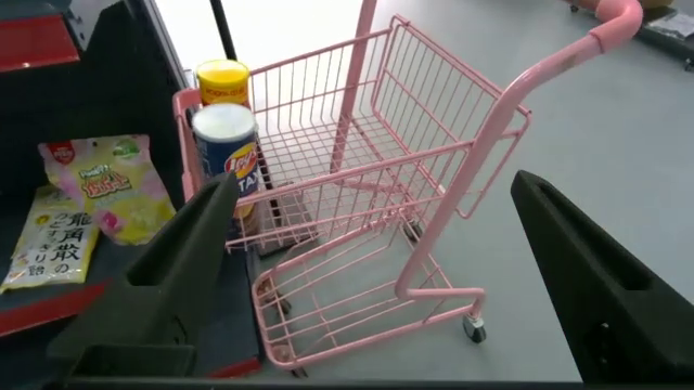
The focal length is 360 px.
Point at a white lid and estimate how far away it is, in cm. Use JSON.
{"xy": [225, 124], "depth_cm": 39.7}
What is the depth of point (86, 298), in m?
0.617
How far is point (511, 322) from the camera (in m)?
1.081
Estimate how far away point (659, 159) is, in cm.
163.8
